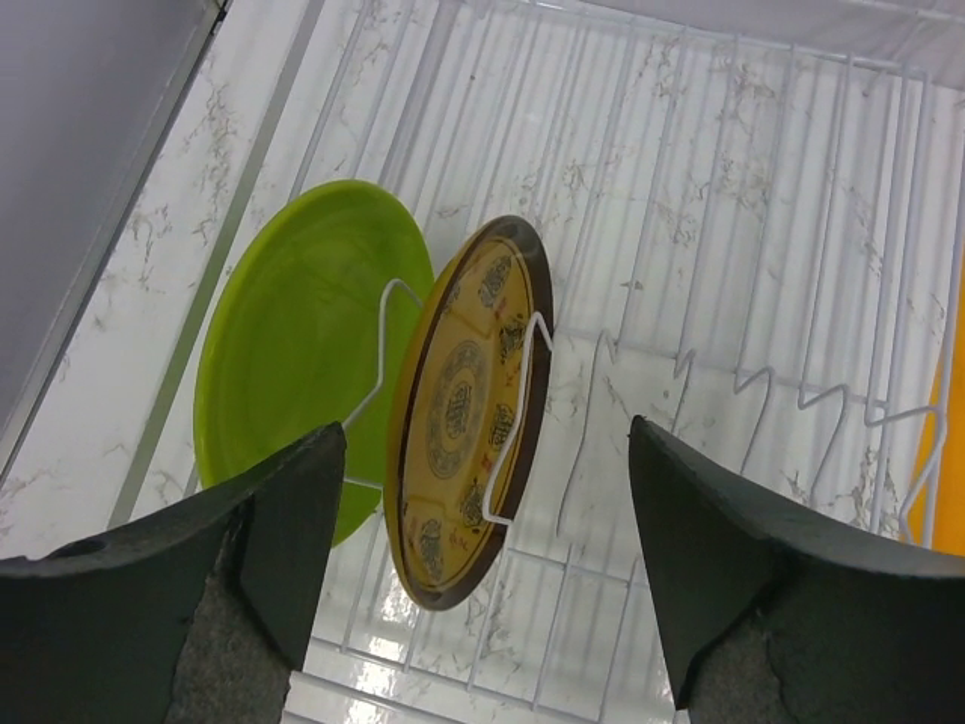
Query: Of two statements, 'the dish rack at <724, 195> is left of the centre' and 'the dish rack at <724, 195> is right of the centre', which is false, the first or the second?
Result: the first
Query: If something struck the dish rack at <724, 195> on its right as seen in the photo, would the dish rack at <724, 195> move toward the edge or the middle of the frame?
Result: the middle
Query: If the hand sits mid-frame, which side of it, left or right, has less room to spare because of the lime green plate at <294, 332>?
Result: left
